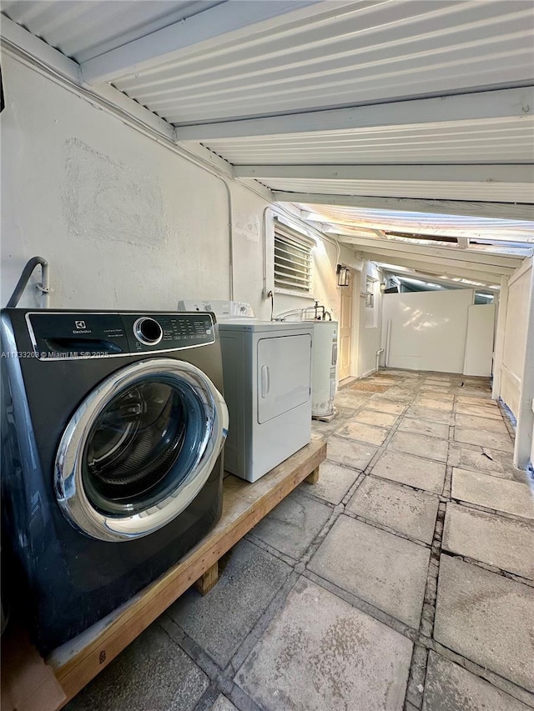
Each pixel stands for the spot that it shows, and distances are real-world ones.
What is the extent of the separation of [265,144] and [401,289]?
337 inches

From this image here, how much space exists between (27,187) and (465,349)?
767 cm

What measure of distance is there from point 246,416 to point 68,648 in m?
1.06

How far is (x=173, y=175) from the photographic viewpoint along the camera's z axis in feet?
6.70

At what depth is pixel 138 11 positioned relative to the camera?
107 centimetres

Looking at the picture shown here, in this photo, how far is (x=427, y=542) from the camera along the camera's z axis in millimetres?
1685

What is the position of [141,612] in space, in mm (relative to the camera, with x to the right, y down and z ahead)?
(-450, 920, 1018)

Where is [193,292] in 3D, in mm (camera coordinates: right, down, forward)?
(-588, -499, 2264)

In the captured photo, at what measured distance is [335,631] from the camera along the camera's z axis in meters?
1.19

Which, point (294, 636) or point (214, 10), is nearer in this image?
point (214, 10)

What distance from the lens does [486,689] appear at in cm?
100

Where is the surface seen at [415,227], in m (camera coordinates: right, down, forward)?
(1.56, -1.35, 2.98)

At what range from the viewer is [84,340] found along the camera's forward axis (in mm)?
891

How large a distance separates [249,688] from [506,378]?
186 inches

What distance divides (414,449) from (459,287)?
240 inches

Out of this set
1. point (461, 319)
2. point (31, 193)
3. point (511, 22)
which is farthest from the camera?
point (461, 319)

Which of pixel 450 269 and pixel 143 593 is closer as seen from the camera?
pixel 143 593

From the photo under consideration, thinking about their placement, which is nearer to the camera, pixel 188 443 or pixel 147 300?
pixel 188 443

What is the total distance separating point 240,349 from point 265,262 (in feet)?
5.79

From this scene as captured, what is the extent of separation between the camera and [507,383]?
4.00 meters

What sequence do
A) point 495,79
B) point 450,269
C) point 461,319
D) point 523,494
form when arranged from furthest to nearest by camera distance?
point 461,319, point 450,269, point 523,494, point 495,79

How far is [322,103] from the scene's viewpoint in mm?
1437

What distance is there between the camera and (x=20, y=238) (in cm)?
135
